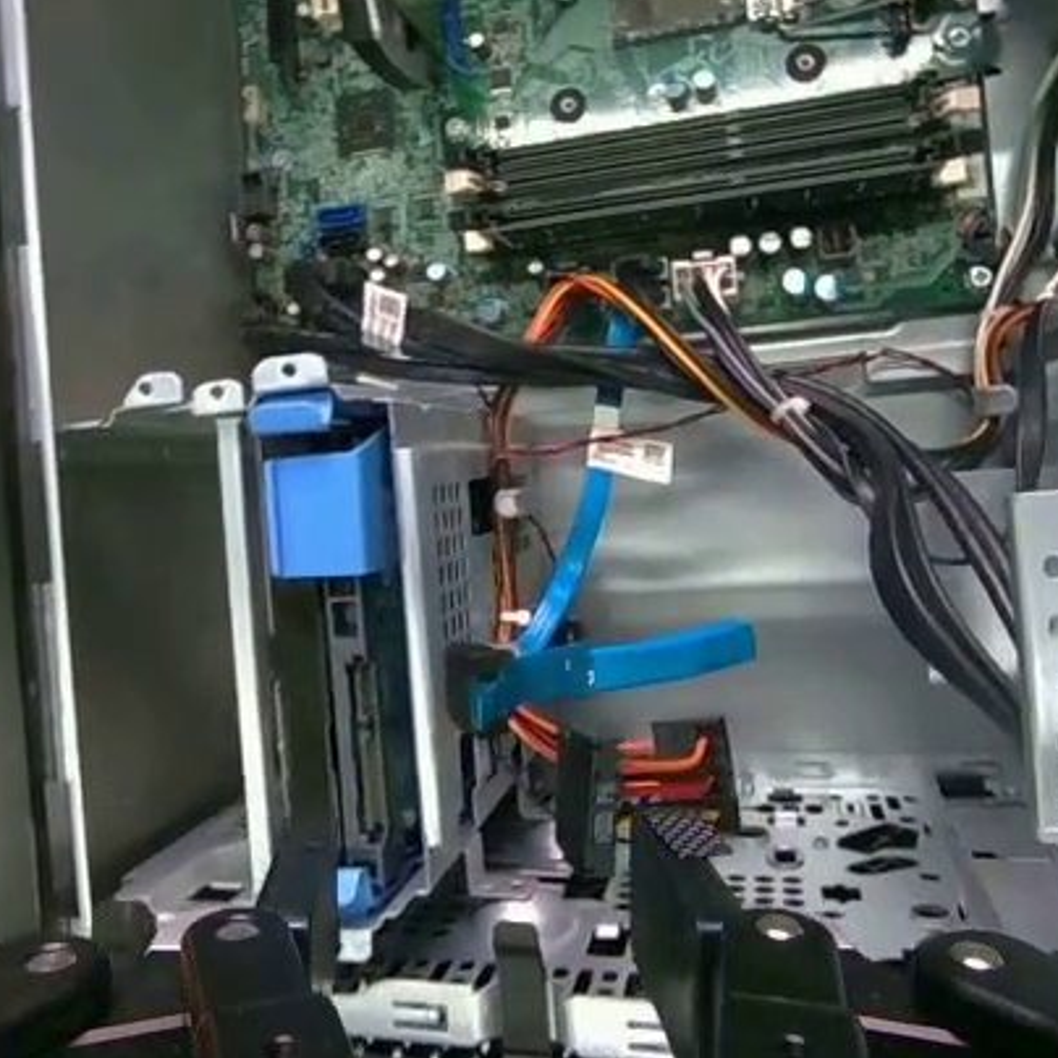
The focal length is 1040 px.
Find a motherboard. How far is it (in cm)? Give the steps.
Pixel: (669, 48)
Opposite edges: (244, 72), (985, 72)
Size in pixels = 985 − 244 = 741 px
Real size ≈ 24.7 cm
Depth = focal length × real size / size in pixels = 1040 × 24.7 / 741 = 34.7 cm
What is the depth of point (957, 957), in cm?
10.5
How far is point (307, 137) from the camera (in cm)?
37.7
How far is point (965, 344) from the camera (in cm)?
31.4
